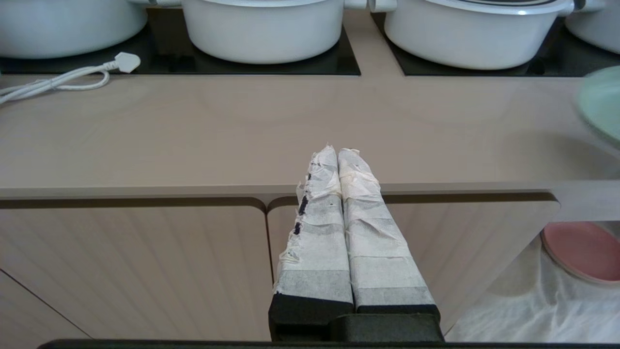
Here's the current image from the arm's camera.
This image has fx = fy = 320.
Q: Does the camera see the spot at <131, 328> from a shorter distance than the spot at <134, 222>?
A: No.
Q: Does the camera see the spot at <71, 78> from a shorter distance than the spot at <526, 51>?
A: Yes.
Q: Does the camera see the spot at <209, 147> from a shorter distance than the spot at <23, 323>?
A: Yes.
Q: Find the depth of the spot at <193, 90>. Reply in plain English.
A: The camera is 48 cm from the spot at <193, 90>.
